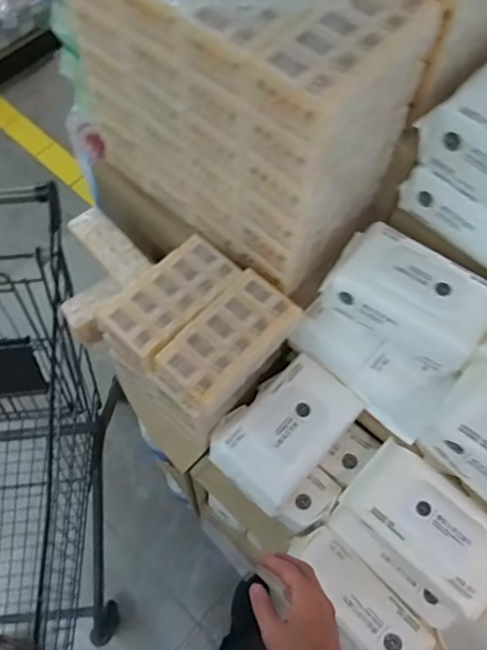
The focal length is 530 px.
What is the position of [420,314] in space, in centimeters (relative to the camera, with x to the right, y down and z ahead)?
(20.3, -1.1, 63.4)

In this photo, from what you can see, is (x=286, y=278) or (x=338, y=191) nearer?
(x=338, y=191)

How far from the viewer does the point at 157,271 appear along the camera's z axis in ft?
2.233

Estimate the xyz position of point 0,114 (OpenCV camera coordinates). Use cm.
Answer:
(-97.8, -84.2, 214.3)

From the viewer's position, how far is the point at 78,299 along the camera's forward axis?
0.844 meters

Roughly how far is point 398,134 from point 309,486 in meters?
0.451

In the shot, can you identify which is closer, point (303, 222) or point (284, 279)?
point (303, 222)

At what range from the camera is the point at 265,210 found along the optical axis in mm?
615

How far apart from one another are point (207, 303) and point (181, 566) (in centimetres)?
105.8

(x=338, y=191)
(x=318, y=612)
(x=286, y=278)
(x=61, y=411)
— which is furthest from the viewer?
(x=61, y=411)

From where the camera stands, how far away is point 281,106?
49.6cm

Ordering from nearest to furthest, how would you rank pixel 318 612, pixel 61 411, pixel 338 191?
pixel 318 612
pixel 338 191
pixel 61 411

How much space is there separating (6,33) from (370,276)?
205.9 centimetres

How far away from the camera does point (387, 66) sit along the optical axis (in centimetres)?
50.7

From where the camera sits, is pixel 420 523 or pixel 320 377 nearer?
pixel 420 523

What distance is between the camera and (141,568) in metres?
1.442

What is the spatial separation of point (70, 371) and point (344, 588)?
2.181ft

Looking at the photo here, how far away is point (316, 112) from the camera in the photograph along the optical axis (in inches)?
18.74

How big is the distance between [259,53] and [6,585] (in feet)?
3.448

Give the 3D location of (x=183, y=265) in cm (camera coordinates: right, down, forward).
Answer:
(-7.8, -7.4, 68.5)

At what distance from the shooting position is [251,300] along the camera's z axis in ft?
2.178

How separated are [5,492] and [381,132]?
3.302ft

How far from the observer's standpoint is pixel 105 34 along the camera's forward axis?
1.979ft
